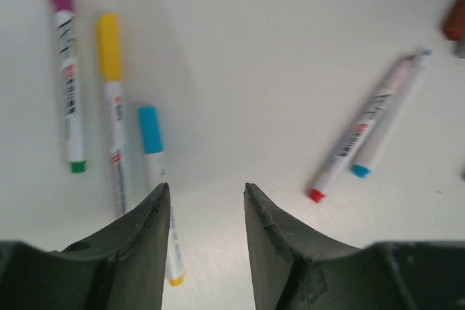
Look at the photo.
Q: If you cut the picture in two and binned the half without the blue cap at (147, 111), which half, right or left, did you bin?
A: Right
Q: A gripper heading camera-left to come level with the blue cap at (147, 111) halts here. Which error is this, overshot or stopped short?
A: Stopped short
